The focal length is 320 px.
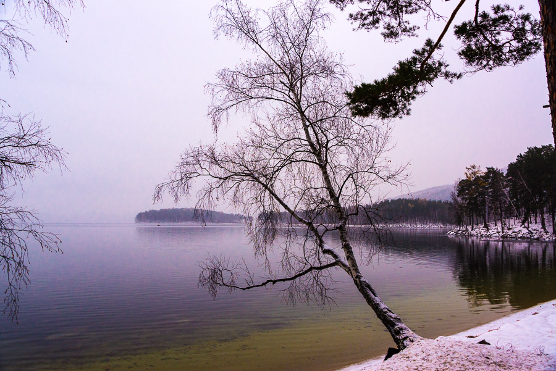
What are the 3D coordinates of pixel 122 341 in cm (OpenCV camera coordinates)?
(-516, 517, 1052)

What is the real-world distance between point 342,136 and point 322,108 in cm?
75

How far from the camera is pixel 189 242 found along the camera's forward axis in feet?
161

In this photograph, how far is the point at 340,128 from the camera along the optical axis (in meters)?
6.77

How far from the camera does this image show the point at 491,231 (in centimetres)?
6116

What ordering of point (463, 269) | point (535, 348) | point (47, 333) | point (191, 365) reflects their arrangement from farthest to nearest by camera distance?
point (463, 269) > point (47, 333) > point (191, 365) > point (535, 348)

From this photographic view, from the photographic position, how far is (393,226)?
26.2 ft

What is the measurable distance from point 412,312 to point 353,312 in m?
2.42

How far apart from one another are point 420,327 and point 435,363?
309 inches

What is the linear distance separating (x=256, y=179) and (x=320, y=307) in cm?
985

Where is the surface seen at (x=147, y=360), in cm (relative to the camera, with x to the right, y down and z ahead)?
(-366, 492, 891)

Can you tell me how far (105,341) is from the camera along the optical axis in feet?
34.7

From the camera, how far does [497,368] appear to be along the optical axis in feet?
13.5

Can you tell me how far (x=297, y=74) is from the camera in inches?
275

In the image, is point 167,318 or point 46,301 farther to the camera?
point 46,301

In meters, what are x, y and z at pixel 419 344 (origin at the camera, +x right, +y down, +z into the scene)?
(2.25, 2.52, 5.04)

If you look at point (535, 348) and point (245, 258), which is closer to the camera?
point (535, 348)

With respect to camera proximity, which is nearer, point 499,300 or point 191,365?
point 191,365

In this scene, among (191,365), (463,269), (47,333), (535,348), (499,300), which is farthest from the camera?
(463,269)

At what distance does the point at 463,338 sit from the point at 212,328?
8.32 m

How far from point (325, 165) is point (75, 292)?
1747cm

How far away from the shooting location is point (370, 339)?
10109mm

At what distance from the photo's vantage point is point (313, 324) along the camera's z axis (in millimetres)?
11812
